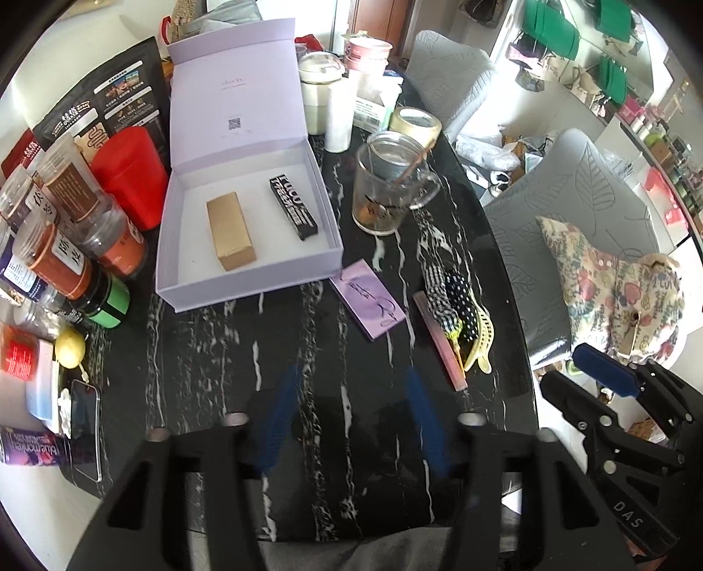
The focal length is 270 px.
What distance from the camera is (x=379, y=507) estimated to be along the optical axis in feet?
0.775

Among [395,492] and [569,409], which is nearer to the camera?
[569,409]

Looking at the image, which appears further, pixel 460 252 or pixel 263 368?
pixel 460 252

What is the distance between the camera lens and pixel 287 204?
0.350m

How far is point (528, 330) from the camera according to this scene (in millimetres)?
457

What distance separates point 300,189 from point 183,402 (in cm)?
33.9

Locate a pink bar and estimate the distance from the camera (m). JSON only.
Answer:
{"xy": [439, 343], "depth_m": 0.309}

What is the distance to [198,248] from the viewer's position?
33.0cm

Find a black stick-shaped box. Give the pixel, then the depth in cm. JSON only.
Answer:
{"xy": [293, 207], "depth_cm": 34.8}

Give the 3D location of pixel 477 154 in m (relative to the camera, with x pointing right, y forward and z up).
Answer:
(0.869, 1.508, 0.978)

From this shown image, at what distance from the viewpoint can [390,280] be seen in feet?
1.140

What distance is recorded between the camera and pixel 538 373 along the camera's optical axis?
3.410ft

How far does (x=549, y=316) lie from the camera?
1.381 ft

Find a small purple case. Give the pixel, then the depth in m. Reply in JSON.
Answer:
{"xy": [367, 300], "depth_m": 0.315}

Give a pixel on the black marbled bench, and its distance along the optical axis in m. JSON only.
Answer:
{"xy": [211, 351], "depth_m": 0.285}

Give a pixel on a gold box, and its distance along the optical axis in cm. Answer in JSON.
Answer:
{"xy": [231, 231], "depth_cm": 30.3}

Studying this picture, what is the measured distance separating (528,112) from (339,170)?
2.129 meters

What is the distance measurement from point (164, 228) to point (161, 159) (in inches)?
7.20

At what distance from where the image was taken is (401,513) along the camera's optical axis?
0.234 meters

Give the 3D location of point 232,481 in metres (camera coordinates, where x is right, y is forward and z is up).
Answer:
(-0.029, 0.050, -0.045)

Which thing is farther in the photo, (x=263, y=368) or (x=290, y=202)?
(x=290, y=202)

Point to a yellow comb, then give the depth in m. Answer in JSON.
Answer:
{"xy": [476, 346], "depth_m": 0.308}

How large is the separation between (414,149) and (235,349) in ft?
1.351
